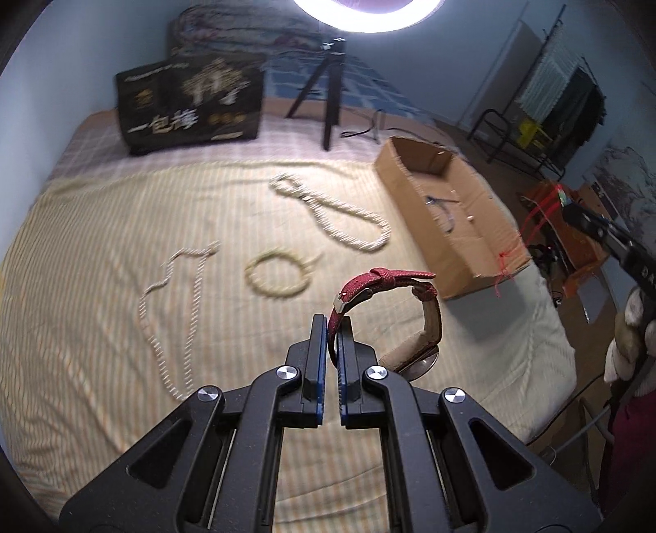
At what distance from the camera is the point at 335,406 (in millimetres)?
198

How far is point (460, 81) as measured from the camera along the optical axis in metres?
1.48

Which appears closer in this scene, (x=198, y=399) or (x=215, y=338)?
(x=198, y=399)

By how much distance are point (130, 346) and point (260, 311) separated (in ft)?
0.45

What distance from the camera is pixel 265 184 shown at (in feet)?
1.05

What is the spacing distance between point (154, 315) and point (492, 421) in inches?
10.09

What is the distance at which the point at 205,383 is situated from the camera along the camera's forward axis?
18.0 cm

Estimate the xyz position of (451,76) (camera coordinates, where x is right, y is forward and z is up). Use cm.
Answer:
(97.7, 144.3, 145.2)

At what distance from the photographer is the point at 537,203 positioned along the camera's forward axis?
1279 millimetres

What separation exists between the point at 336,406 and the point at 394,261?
18.2 centimetres

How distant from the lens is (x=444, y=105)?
66.48 inches

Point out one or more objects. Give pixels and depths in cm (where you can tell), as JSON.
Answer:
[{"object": "bracelet", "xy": [276, 276]}, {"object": "cardboard box", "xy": [451, 230]}, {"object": "striped bedspread", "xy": [102, 287]}, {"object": "thin necklace", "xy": [176, 304]}, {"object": "thick necklace", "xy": [340, 217]}, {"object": "watch", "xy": [394, 315], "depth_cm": 26.4}]

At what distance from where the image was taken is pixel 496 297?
324 mm

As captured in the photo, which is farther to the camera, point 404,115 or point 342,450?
point 404,115

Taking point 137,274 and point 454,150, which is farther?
point 454,150

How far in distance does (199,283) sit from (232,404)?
0.19 meters

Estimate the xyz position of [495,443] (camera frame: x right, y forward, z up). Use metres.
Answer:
(0.043, 0.041, -0.047)

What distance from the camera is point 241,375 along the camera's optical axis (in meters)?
0.19
